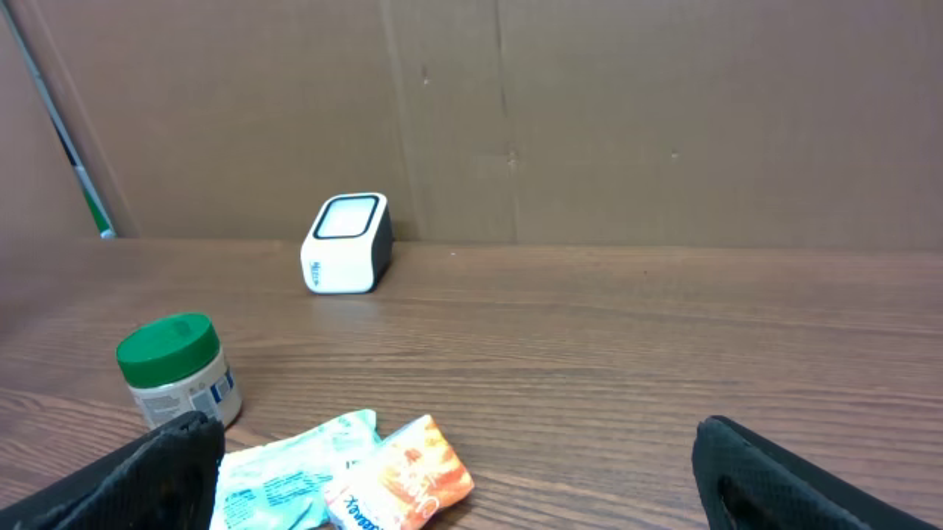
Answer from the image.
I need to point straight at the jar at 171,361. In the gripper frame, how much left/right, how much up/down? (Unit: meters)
left 0.212m, down 0.133m
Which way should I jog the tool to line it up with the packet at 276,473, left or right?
left
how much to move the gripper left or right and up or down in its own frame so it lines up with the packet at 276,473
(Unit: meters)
left 0.120m, down 0.170m
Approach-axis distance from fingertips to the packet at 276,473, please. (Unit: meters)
0.142m
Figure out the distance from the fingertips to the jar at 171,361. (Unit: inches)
12.7in
